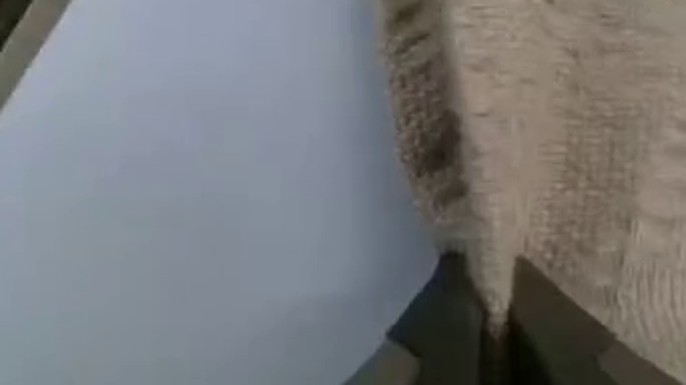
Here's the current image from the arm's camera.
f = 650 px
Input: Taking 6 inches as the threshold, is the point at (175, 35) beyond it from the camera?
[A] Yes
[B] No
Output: B
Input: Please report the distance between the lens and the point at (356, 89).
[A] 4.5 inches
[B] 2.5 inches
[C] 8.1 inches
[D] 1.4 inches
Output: A
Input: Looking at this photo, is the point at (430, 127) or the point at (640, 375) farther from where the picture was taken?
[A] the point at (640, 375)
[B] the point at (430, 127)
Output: B
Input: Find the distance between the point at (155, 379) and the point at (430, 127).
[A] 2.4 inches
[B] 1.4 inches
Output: A
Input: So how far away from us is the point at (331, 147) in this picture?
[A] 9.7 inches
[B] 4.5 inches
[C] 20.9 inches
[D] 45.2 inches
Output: B
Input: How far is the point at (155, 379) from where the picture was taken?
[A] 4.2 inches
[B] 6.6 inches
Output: A
